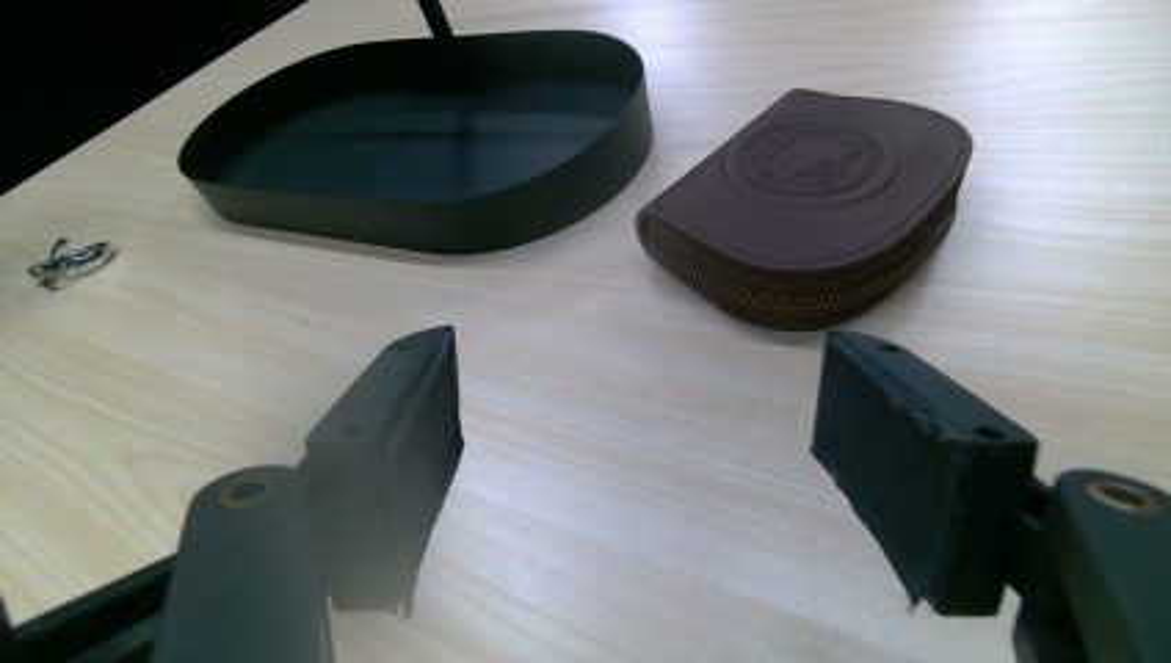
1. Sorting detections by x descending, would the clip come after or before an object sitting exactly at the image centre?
after
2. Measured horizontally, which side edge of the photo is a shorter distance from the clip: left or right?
left
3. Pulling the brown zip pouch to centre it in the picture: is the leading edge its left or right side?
left
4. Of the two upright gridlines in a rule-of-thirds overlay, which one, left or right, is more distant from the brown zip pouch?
left
